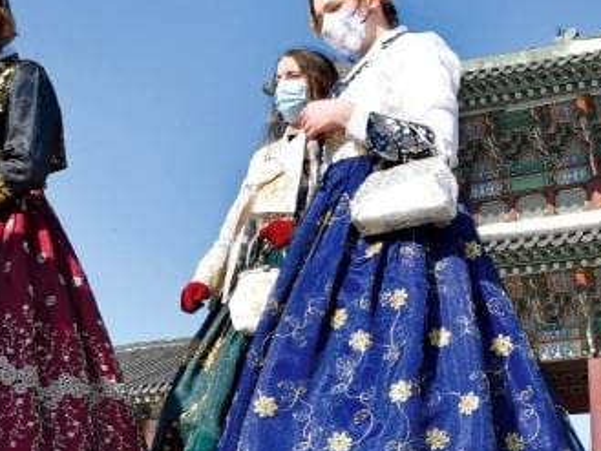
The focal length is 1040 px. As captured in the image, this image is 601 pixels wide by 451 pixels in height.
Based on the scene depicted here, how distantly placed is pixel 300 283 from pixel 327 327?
13 centimetres

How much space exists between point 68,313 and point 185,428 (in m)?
0.45

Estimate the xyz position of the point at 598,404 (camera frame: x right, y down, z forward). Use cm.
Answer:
(432, 259, 1467)

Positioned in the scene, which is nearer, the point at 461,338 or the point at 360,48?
the point at 461,338

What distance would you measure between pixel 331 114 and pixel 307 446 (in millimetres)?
885

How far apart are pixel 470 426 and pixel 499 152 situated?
1540 cm

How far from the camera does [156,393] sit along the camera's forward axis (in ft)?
55.3

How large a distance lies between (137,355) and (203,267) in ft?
63.1

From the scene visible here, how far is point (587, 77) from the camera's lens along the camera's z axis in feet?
52.2

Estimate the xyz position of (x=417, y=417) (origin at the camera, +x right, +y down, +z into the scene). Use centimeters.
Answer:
(25, 42, 222)

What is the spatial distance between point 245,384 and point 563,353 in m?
13.6

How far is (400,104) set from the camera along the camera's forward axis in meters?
2.72

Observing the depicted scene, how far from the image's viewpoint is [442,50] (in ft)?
9.19

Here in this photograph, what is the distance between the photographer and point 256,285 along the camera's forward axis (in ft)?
9.19

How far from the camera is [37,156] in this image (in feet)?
9.27

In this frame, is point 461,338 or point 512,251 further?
point 512,251

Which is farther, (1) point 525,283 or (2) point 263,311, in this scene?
(1) point 525,283

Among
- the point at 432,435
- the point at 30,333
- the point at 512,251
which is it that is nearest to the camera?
the point at 432,435

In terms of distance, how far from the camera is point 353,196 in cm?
259

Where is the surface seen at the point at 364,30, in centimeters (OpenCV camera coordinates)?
(18, -55, 295)

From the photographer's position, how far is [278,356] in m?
2.36

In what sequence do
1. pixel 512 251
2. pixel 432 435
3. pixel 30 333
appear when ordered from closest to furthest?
1. pixel 432 435
2. pixel 30 333
3. pixel 512 251

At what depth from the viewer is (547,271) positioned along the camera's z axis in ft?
48.9
